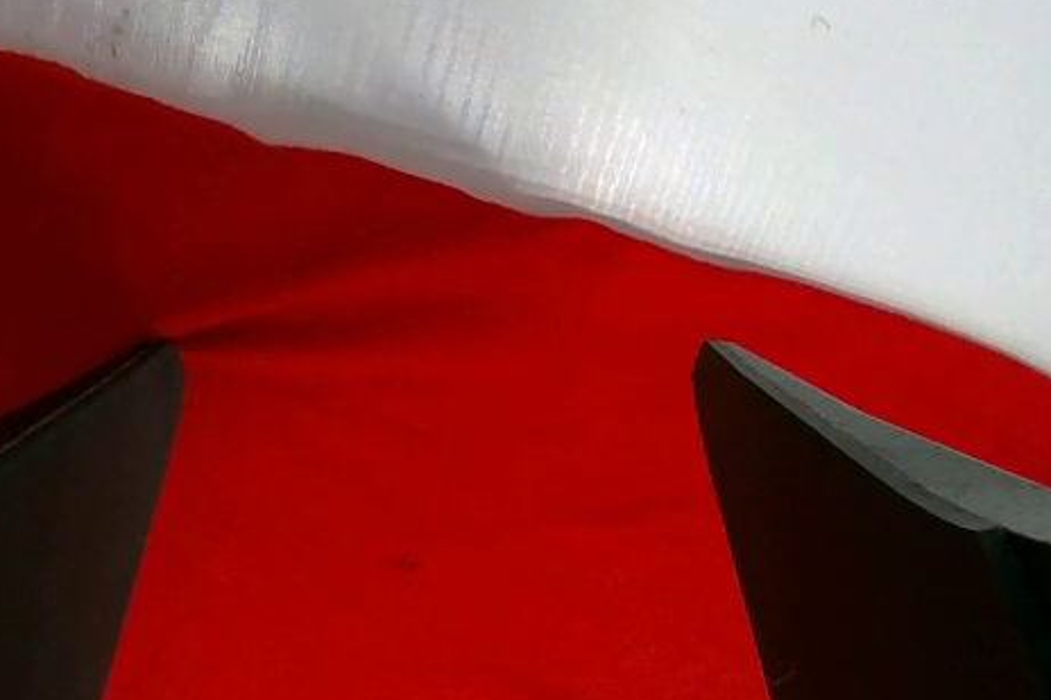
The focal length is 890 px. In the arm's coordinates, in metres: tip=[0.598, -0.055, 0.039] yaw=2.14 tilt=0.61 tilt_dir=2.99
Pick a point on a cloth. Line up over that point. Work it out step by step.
Cloth: at (440, 558)
Spot straight below the gripper: (387, 304)
Error right in the image ≈ 0.011 m
Error up in the image ≈ -0.068 m
Image right, in the arm's axes = (cos(yaw), sin(yaw)) = (cos(2.14), sin(2.14)) = (-0.539, 0.842)
Image up, in the arm's axes = (-sin(yaw), cos(yaw)) = (-0.842, -0.539)
Move = error right · image right + error up · image up = 0.011 · (-0.539, 0.842) + (-0.068) · (-0.842, -0.539) = (0.051, 0.046) m
New position = tip + move = (0.598, -0.055) + (0.051, 0.046) = (0.649, -0.009) m
Distance to move = √(0.051² + 0.046²) = 0.069 m
Lined up before moving (within 0.02 m)? 0.069 ≥ 0.02, so no
